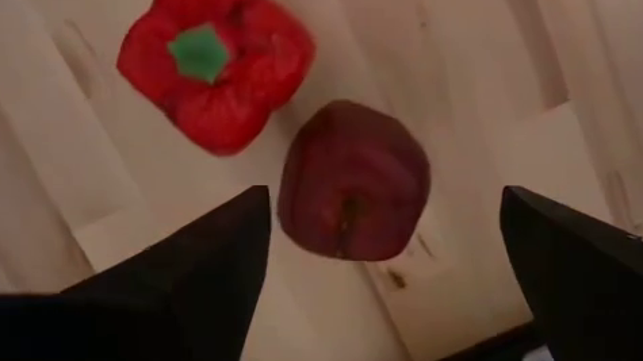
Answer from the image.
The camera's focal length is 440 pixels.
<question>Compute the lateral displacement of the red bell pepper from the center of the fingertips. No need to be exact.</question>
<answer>Left by 6 centimetres.</answer>
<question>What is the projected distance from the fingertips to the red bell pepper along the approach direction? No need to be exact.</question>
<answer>6 centimetres.</answer>
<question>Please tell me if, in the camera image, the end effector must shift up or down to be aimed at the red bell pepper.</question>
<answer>Up.</answer>
